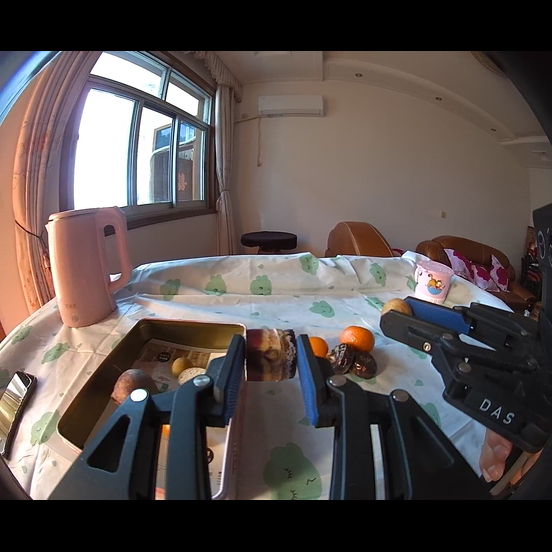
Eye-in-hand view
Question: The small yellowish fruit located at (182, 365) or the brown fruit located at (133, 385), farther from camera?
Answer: the small yellowish fruit

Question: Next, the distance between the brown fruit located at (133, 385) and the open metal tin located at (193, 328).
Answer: 0.117m

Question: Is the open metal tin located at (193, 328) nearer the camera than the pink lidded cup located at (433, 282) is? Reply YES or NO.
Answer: YES

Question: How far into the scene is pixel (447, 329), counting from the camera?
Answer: 0.086m

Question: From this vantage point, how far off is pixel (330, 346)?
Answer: 0.275m

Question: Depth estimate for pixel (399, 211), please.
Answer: 2.157m

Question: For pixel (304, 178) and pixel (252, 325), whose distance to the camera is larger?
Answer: pixel (304, 178)

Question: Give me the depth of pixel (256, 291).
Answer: 0.430m

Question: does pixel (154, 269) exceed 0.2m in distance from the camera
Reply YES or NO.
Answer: YES

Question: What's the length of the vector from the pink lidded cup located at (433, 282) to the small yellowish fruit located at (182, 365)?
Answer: 0.506m

